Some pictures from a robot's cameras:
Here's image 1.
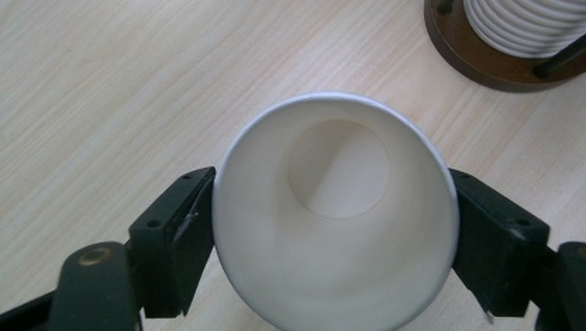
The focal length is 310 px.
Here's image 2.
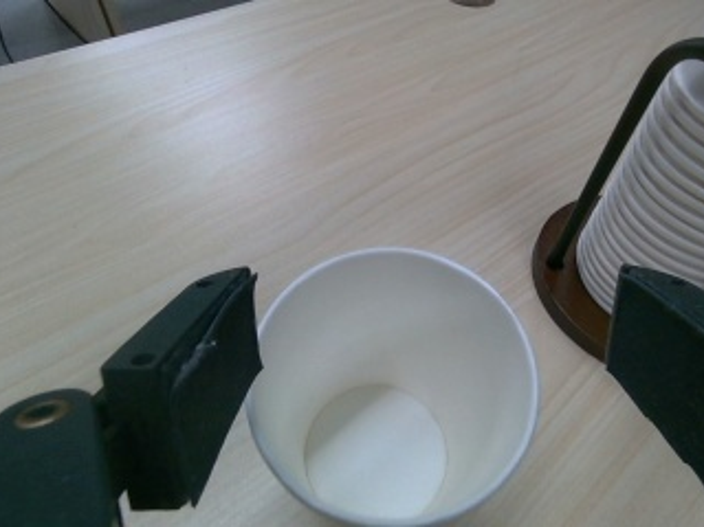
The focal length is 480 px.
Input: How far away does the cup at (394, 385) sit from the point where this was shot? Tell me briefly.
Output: Somewhere near 197 millimetres.
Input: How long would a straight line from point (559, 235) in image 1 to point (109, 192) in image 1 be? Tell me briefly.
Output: About 255 millimetres apart.
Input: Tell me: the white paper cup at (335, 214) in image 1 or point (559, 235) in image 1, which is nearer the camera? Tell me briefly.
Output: The white paper cup at (335, 214) in image 1 is closer.
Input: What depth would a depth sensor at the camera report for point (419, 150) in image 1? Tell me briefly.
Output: About 86 millimetres.
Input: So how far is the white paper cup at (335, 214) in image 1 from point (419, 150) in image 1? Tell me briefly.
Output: roughly 49 millimetres
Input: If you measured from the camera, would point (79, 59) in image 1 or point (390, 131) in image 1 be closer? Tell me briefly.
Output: Point (390, 131) in image 1 sits closer.
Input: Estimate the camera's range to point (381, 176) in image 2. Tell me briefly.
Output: Somewhere near 276 millimetres.
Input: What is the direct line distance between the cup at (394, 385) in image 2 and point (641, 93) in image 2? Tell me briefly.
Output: Straight line: 140 millimetres.
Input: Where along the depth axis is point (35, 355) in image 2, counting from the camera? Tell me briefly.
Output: I'd estimate 207 millimetres.
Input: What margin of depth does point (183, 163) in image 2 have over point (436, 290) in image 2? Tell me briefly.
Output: Point (183, 163) in image 2 is farther by 133 millimetres.
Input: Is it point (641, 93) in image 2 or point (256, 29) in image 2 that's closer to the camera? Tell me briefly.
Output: The nearer one is point (641, 93) in image 2.
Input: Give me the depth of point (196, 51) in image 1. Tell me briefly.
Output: I'd estimate 195 millimetres.
